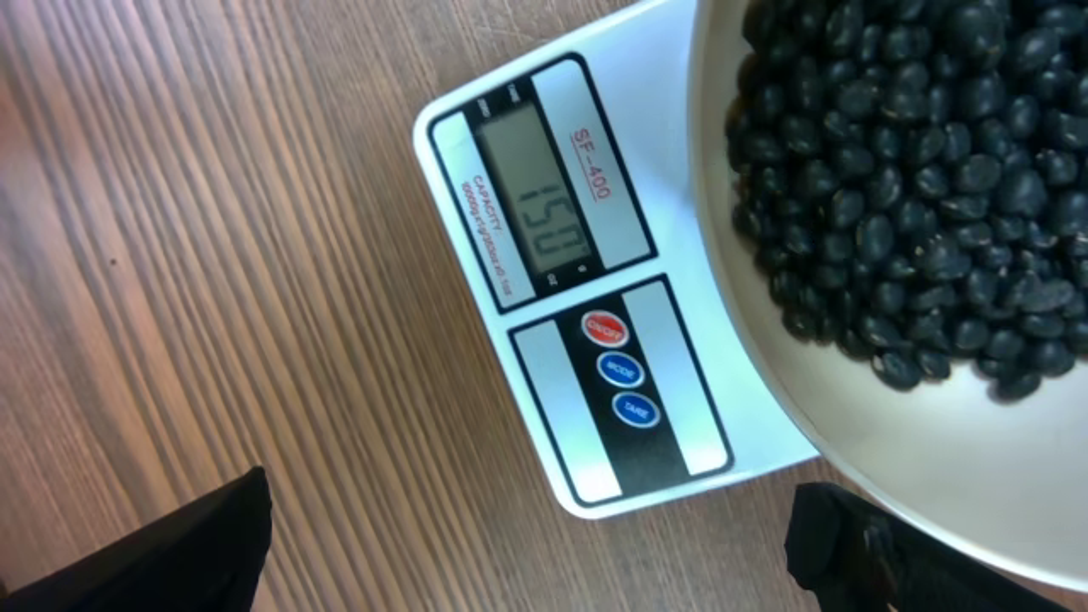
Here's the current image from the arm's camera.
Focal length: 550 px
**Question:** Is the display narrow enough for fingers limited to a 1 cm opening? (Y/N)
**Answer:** N

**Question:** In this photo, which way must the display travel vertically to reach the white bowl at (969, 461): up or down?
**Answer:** down

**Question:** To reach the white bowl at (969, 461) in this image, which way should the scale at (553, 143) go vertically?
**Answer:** down

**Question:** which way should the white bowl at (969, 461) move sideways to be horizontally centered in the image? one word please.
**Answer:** left

